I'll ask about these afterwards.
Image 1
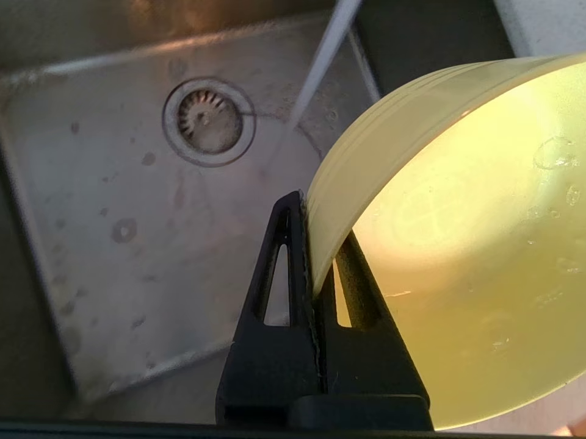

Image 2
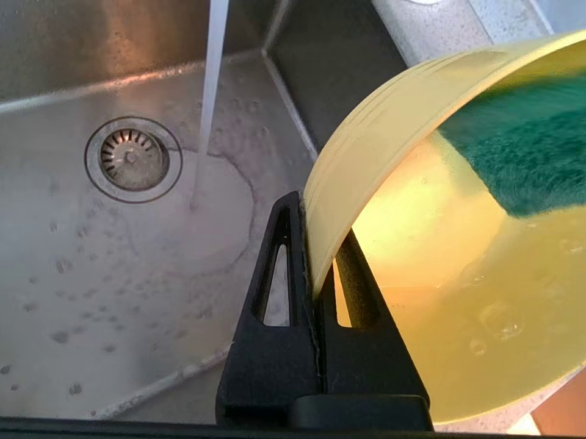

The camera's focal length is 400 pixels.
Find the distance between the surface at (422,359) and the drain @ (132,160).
17.8 inches
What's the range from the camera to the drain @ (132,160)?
19.9 inches
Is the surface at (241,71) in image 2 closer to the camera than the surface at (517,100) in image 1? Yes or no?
no
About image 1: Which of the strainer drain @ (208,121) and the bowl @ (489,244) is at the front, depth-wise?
the bowl
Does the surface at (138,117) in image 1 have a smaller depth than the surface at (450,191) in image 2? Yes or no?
no
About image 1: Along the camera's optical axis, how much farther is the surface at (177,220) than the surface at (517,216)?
12.9 inches
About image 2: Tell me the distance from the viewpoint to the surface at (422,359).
6.0 inches
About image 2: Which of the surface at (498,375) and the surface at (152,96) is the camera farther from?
the surface at (152,96)
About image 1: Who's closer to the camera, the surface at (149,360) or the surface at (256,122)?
the surface at (149,360)
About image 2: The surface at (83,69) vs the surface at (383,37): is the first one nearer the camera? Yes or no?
no
